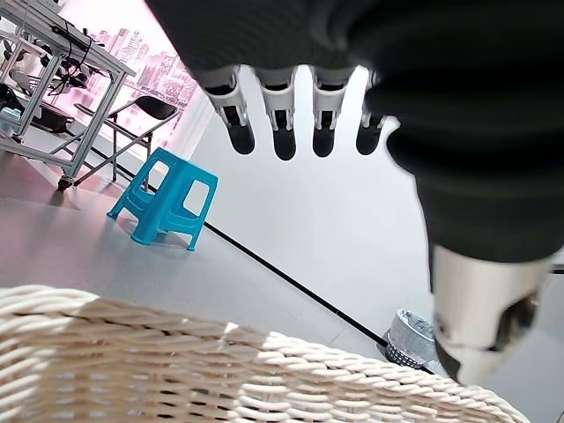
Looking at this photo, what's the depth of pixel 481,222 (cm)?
6.1 centimetres
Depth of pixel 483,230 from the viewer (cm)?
6.2 centimetres
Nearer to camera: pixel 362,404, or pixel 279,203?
pixel 362,404
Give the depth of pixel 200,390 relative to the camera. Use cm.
13.4 centimetres
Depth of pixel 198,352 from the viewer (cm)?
13.3 centimetres
